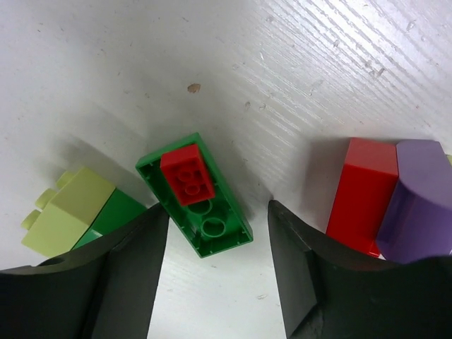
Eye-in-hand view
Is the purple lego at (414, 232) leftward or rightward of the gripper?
right

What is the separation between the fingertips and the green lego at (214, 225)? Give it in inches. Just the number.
0.4

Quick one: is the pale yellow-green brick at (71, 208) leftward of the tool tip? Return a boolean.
true

